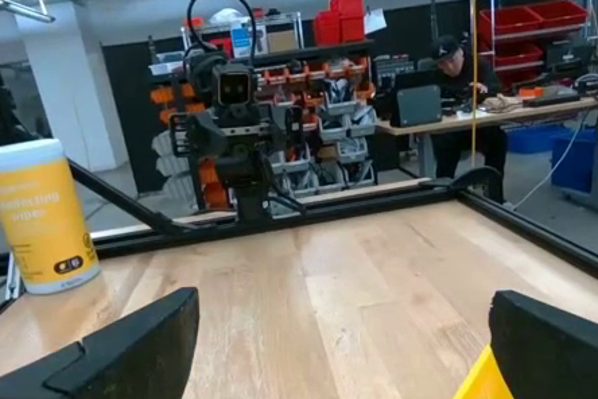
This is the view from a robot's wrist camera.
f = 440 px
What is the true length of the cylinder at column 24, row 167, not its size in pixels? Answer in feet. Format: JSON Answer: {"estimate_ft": 0.7}
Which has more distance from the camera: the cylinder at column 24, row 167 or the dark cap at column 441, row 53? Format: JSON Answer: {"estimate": "dark cap"}
